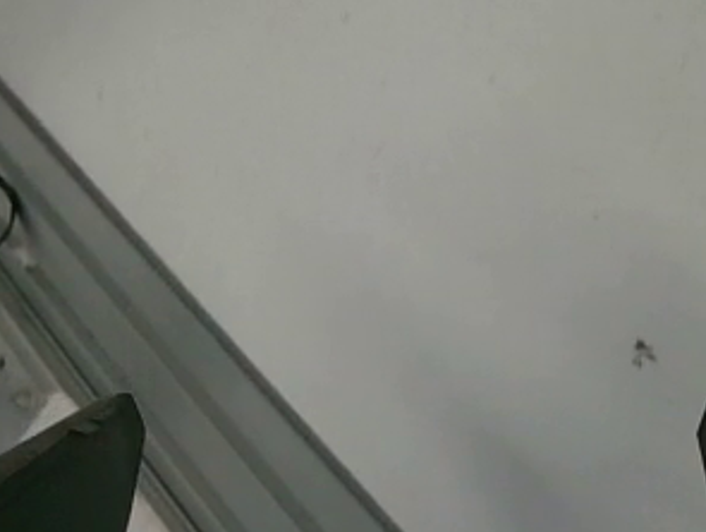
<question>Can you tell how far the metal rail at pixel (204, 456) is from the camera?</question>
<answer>44.3 centimetres.</answer>
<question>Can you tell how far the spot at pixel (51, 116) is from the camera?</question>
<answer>53.8 centimetres.</answer>
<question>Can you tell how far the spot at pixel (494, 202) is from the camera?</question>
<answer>37.5 centimetres.</answer>
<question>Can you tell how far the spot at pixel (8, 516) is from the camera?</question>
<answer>10.6 centimetres.</answer>
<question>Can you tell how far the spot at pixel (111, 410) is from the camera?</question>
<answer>14.1 centimetres.</answer>
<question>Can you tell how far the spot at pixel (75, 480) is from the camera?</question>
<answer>12.5 centimetres.</answer>
